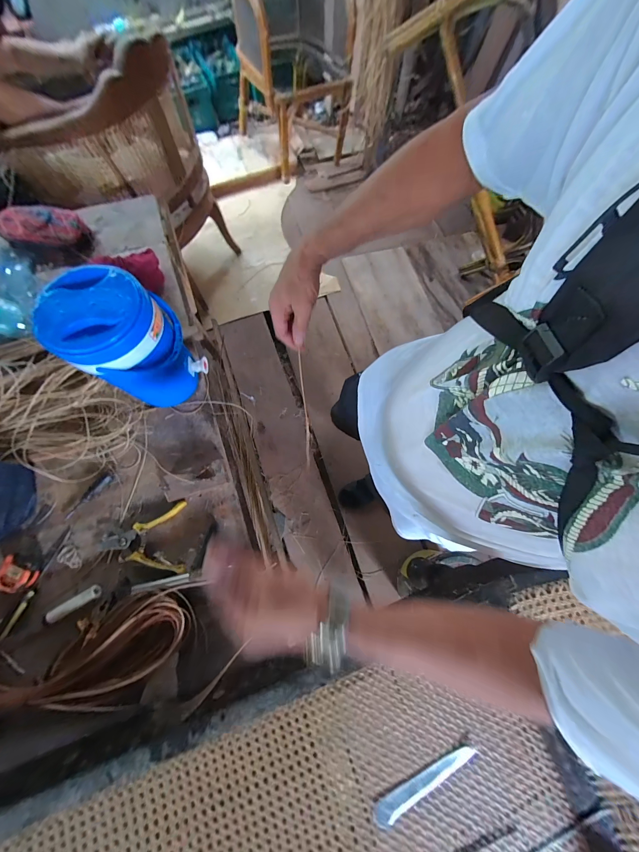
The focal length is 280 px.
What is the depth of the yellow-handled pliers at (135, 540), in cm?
57.9
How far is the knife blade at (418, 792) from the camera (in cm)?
43.0
